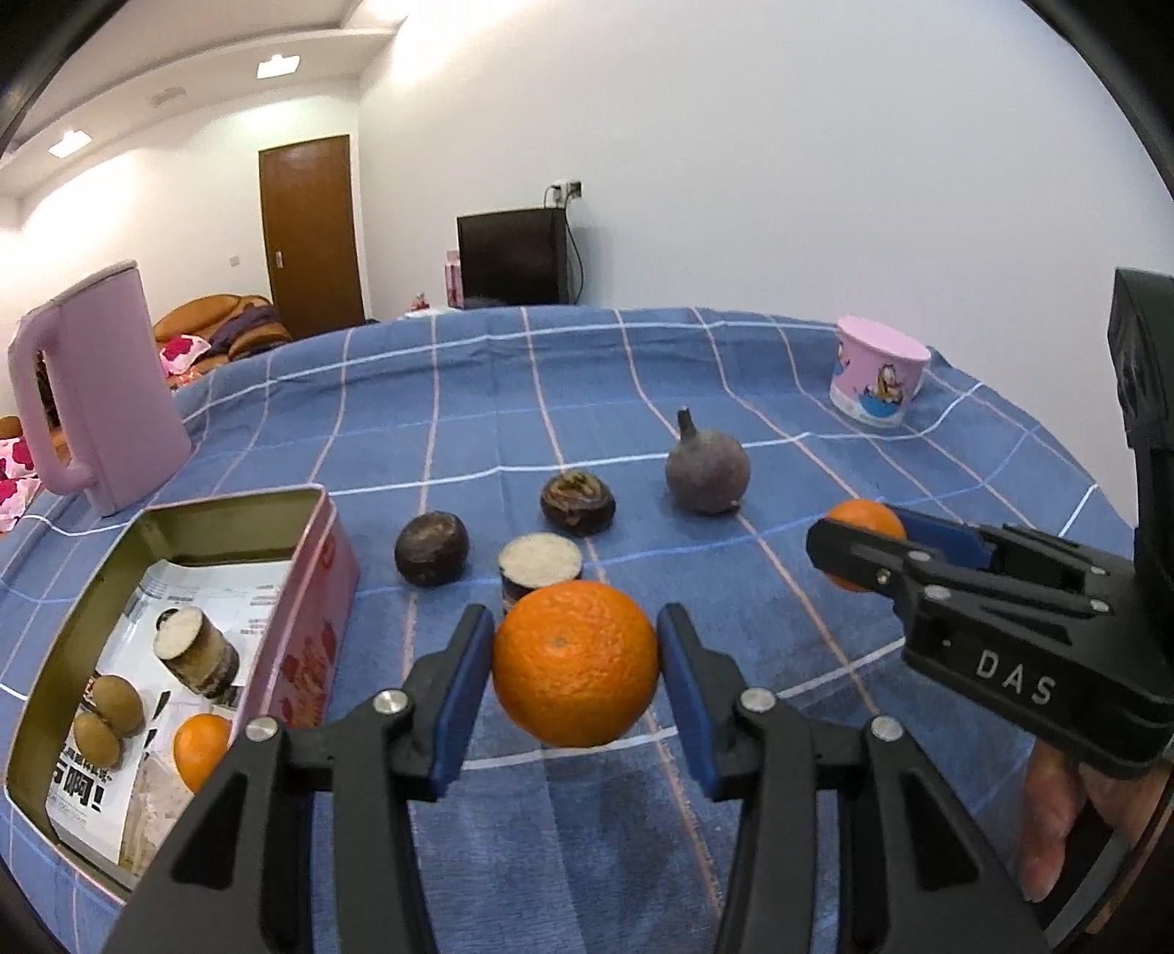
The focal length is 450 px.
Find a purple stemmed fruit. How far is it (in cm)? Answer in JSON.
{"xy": [706, 470], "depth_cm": 22.8}
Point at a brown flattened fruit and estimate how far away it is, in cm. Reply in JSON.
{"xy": [578, 503], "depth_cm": 22.9}
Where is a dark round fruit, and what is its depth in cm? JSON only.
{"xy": [431, 549], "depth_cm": 19.5}
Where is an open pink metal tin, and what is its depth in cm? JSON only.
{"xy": [323, 588], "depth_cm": 16.4}
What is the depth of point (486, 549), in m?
0.224
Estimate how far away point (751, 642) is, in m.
0.174
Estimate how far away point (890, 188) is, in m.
0.639
